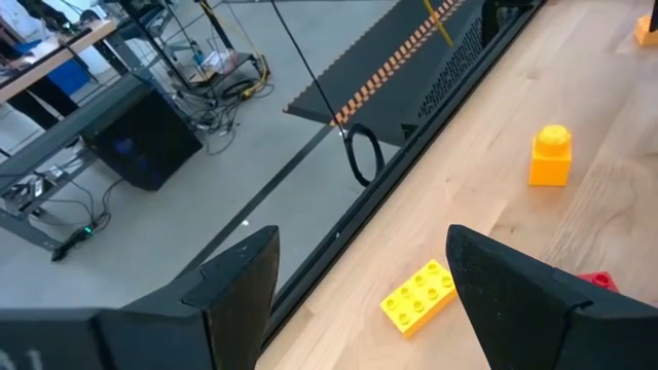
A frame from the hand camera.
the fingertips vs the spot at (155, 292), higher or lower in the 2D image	higher
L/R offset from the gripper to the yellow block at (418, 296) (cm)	right: 6
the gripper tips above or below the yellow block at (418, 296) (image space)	above
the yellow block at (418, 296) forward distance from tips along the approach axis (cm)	14
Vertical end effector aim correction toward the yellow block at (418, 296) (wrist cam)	down
